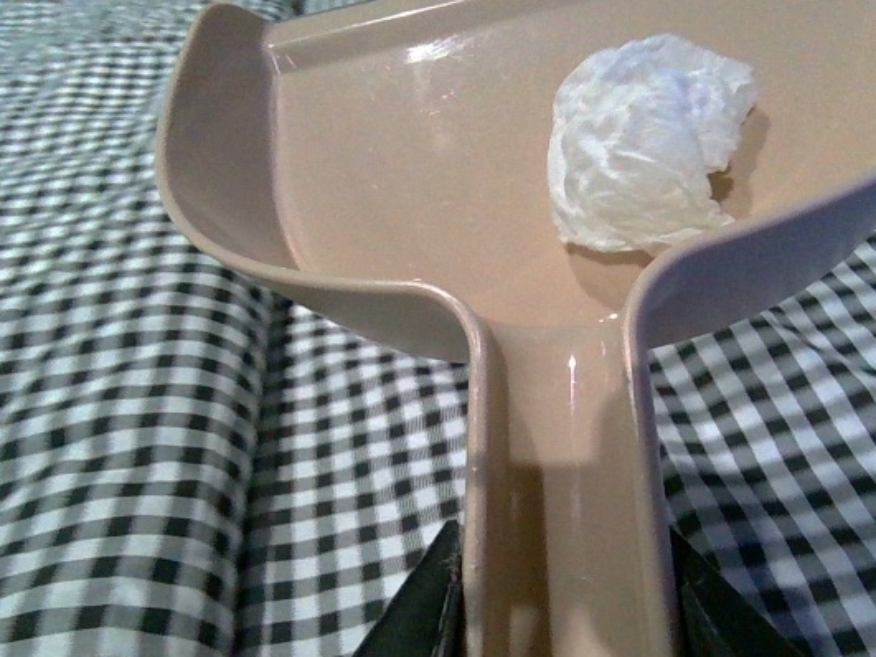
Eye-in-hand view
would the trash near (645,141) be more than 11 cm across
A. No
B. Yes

A

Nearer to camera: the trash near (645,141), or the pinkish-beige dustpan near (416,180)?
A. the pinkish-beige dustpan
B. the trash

B

